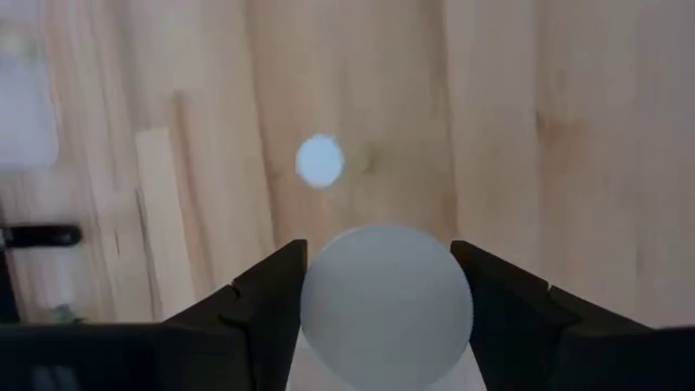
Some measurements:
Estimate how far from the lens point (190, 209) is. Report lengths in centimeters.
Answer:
Looks like 30.0 centimeters.
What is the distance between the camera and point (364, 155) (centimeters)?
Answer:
Estimated at 24.0 centimeters.
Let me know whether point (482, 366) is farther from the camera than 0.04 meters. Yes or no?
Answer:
Yes.
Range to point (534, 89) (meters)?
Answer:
Maybe 0.199 meters.
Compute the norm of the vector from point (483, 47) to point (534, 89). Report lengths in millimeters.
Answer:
Roughly 38 millimeters in a straight line.
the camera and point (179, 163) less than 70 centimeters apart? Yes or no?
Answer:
Yes.
